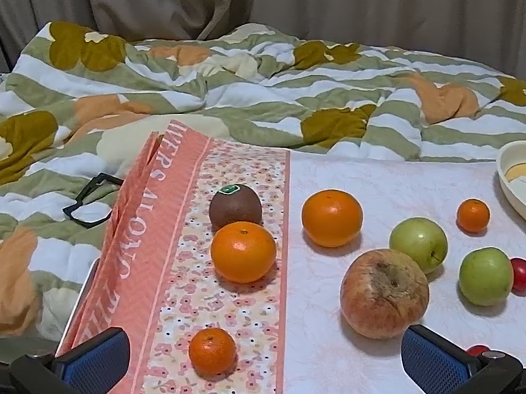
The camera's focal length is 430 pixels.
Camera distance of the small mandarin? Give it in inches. 12
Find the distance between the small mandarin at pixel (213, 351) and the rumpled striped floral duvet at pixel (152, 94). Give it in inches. 34
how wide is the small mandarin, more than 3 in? Nope
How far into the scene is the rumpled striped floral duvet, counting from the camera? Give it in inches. 40
